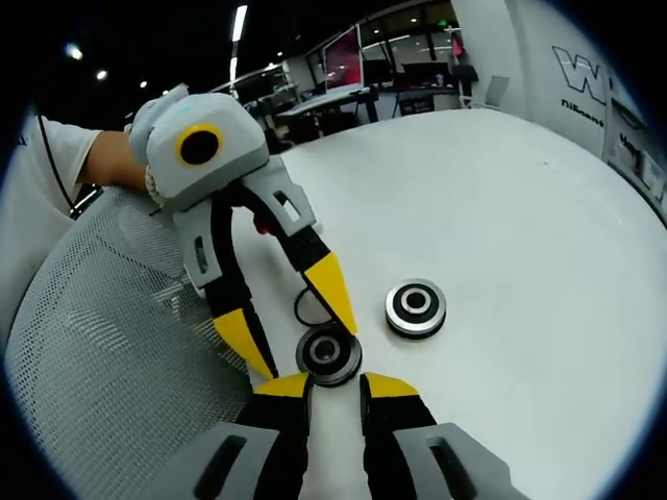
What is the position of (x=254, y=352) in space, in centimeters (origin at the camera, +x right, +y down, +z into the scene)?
(-4.8, 5.2, 11.6)

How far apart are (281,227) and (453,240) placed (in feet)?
0.508

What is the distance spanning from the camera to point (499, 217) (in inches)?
7.51

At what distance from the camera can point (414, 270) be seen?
0.178m

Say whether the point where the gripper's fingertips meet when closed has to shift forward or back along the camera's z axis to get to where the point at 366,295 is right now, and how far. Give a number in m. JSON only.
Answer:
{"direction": "forward", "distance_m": 0.048}

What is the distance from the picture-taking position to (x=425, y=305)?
0.132 meters

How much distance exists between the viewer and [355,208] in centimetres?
25.5

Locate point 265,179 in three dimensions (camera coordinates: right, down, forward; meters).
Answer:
(-0.048, -0.056, 0.134)

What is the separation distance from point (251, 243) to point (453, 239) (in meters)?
0.231

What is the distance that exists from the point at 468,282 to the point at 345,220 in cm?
14.6

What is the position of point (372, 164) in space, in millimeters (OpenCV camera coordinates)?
(59, -163, 333)

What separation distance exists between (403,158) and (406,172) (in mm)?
53

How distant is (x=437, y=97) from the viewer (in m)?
1.354

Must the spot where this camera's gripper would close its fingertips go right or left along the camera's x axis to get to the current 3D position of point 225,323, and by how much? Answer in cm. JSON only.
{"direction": "left", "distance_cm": 6.9}

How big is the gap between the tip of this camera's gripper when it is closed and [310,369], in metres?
0.021

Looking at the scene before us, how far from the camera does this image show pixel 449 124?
43.5 centimetres

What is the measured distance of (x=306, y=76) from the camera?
2814 mm

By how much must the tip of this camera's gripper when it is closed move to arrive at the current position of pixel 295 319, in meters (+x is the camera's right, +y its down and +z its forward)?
(-0.038, -0.016, 0.049)

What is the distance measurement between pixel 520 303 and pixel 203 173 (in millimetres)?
239

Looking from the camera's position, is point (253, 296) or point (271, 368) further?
point (253, 296)

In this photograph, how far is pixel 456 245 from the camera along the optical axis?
7.19 inches

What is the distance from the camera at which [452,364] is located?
0.120 metres

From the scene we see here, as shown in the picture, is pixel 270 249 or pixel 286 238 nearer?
pixel 286 238

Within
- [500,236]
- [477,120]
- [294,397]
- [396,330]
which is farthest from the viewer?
[477,120]

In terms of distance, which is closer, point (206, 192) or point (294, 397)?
point (294, 397)

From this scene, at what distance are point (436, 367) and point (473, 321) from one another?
44 mm

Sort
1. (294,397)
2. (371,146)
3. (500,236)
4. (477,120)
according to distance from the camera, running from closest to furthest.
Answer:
(294,397) < (500,236) < (371,146) < (477,120)
